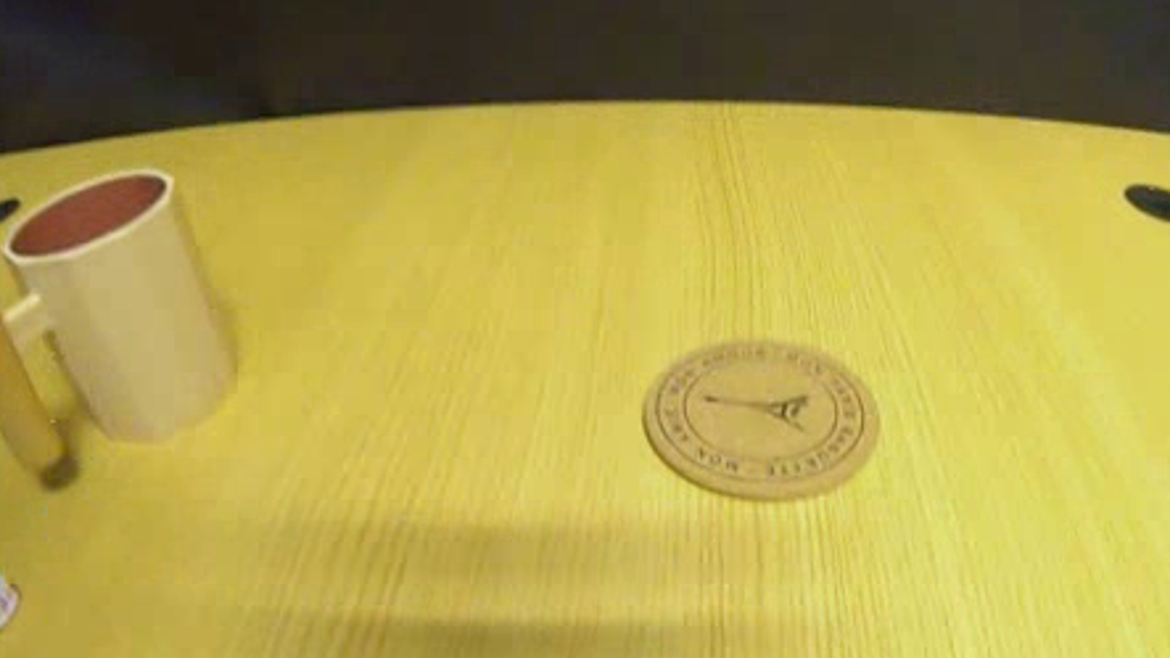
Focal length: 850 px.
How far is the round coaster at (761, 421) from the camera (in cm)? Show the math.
True size ≈ 9.3 cm
Opposite edges: (643, 420), (875, 420)
Size in the image = 875 - 643 = 232 px
Distance = focal length × true size / size in the image = 850 × 9.3 / 232 = 34.1 cm
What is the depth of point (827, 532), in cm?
28.2
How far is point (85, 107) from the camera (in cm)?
57.0
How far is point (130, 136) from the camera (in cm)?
60.0
